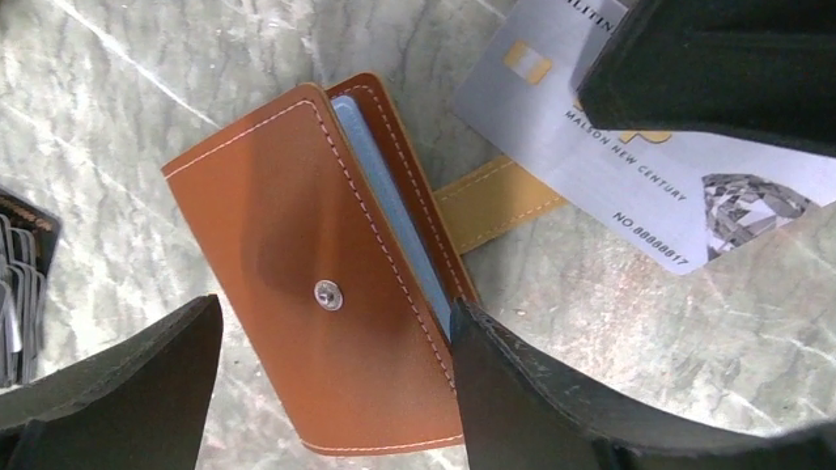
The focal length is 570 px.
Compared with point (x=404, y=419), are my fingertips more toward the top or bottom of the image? top
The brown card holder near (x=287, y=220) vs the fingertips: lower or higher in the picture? higher
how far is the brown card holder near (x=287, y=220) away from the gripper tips 2.6 cm
